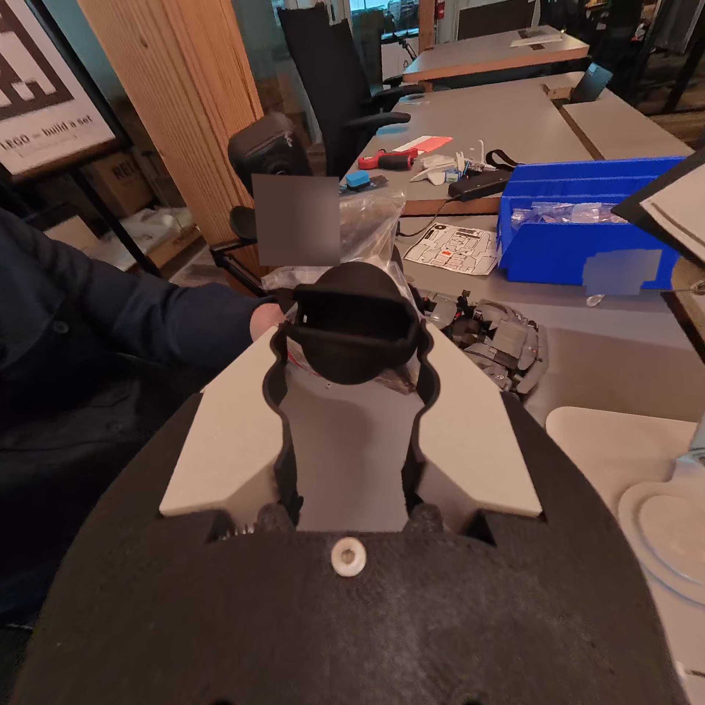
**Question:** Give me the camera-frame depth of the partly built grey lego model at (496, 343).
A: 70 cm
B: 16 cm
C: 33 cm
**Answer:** C

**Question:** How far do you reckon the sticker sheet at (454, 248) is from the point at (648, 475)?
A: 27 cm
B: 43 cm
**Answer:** B

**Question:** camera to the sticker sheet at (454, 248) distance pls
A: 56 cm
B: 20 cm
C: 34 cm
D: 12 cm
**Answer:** A

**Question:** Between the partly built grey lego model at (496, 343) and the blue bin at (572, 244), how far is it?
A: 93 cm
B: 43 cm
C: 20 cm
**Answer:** C

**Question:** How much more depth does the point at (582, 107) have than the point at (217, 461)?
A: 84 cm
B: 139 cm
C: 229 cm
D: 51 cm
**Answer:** A

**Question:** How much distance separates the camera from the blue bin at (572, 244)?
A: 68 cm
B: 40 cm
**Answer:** B

